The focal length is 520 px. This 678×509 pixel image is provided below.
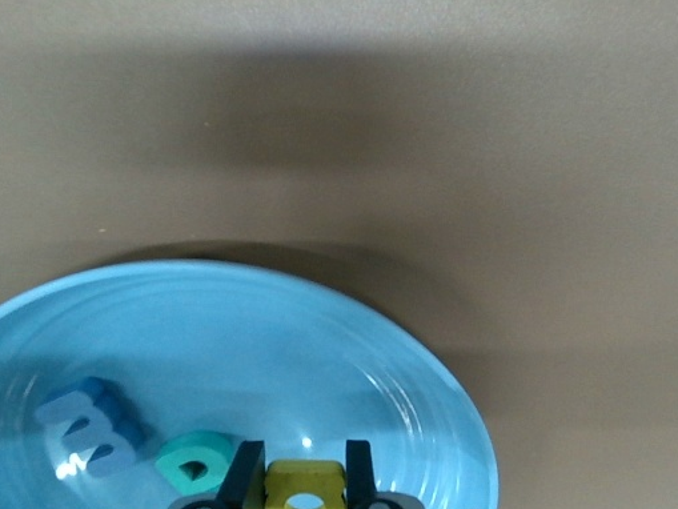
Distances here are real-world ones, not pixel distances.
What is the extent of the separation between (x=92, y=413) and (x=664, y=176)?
0.654ft

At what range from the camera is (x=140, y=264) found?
0.139 m

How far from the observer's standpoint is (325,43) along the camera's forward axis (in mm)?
140

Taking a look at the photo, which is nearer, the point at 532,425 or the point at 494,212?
the point at 494,212

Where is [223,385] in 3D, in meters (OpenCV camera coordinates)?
(-0.041, 0.046, 0.178)

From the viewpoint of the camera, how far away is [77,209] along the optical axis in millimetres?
157

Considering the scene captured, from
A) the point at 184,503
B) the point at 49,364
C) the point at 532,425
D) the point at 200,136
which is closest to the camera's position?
the point at 184,503

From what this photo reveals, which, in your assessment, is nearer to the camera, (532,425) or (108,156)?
(108,156)

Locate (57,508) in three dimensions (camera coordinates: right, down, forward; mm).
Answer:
(-110, 99, 195)

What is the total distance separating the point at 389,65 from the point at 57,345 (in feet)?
0.445

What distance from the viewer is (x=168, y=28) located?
138 mm

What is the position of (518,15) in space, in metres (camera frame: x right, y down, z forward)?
(0.048, -0.063, 0.138)

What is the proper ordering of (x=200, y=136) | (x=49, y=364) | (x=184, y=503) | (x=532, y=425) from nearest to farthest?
(x=184, y=503) < (x=200, y=136) < (x=49, y=364) < (x=532, y=425)

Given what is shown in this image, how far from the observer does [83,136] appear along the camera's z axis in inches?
5.85

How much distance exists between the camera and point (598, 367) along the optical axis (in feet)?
0.604

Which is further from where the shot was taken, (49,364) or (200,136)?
(49,364)

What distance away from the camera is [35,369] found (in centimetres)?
16.9

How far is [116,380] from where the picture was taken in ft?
0.579

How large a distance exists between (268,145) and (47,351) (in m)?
0.099

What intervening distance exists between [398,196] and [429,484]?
11.1 cm

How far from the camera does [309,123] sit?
0.487 ft

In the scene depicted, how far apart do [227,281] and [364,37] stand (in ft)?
0.265

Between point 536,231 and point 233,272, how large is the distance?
9.4cm
